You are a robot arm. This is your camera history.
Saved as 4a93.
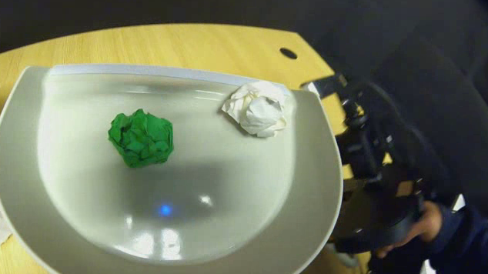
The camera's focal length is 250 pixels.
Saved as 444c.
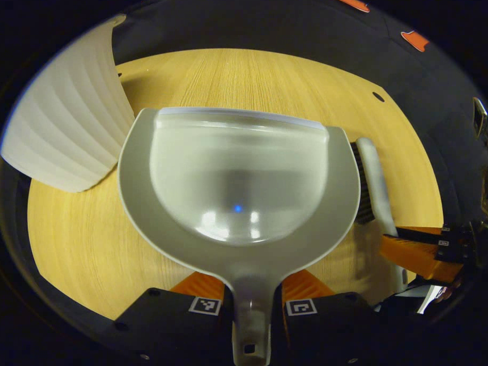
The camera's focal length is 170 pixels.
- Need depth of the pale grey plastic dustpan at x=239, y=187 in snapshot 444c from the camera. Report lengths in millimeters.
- 144 millimetres
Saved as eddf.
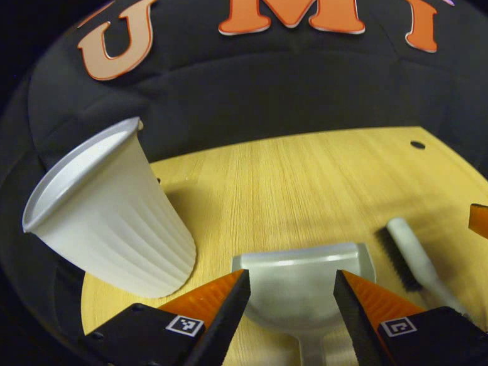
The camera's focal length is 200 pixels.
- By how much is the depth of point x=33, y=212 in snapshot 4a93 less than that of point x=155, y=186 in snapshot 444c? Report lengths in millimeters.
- 50 millimetres
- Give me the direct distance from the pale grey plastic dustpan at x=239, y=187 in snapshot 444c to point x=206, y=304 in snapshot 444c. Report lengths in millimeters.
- 105 millimetres
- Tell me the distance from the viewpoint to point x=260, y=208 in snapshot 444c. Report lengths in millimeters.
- 143 millimetres
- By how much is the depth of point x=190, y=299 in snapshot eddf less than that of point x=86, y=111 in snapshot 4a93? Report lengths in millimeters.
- 37 millimetres
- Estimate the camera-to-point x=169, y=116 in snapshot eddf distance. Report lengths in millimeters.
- 399 millimetres
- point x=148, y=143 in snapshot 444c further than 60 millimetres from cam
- Yes
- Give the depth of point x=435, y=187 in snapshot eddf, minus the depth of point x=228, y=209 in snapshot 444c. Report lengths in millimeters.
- 92 millimetres
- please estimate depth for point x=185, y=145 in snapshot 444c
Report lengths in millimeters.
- 142 millimetres
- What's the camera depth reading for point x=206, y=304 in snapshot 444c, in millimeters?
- 62 millimetres
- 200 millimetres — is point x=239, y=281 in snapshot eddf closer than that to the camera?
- Yes
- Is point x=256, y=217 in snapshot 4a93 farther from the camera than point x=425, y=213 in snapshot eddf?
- No
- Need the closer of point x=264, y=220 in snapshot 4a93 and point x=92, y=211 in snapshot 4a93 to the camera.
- Point x=92, y=211 in snapshot 4a93
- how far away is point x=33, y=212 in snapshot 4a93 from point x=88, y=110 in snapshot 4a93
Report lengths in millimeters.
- 78 millimetres
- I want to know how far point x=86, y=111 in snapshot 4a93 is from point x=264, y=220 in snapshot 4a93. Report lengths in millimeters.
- 140 millimetres
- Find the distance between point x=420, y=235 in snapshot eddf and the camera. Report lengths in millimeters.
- 183 millimetres
